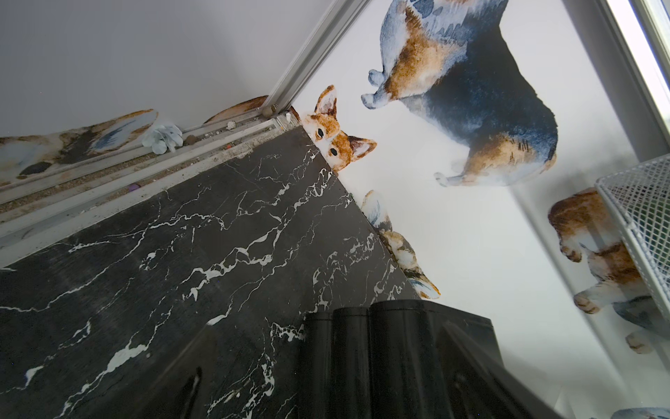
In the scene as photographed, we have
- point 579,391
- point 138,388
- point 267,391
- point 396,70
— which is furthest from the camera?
point 579,391

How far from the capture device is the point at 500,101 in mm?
336

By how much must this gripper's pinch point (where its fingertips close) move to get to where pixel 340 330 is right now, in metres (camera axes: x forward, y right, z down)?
(0.151, 0.013, 0.073)

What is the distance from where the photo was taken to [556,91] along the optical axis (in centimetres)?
30.4

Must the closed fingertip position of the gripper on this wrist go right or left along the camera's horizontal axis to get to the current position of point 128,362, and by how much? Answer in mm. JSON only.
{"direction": "left", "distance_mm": 174}

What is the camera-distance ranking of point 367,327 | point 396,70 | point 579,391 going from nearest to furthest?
point 367,327, point 396,70, point 579,391

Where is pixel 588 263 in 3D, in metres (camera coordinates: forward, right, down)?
(0.377, 0.420, 0.088)

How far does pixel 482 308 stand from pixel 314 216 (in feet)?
1.36

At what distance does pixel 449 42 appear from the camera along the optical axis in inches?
13.11

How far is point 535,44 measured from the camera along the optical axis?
294mm

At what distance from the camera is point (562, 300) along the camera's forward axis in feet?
1.38

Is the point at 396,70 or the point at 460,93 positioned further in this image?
the point at 396,70

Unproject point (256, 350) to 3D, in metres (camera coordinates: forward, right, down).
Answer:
(0.274, -0.084, 0.159)

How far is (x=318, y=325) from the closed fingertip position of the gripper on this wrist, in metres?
0.20

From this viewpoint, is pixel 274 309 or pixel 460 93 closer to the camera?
pixel 274 309

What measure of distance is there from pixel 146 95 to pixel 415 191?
0.43 m

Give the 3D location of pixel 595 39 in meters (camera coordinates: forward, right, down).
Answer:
(0.268, 0.307, -0.177)

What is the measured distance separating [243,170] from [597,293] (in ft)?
1.99

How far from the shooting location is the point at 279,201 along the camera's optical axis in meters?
0.38

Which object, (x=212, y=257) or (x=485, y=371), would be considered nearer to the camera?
(x=485, y=371)

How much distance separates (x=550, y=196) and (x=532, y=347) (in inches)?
12.98

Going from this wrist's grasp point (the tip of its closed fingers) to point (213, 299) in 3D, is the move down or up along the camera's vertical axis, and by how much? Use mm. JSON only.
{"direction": "down", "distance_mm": 49}

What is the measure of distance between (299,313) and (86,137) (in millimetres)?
307

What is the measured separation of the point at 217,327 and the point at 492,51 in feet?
1.55

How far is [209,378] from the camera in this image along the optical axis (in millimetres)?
90

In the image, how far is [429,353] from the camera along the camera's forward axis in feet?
0.64

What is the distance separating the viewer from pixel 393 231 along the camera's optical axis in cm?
52.9
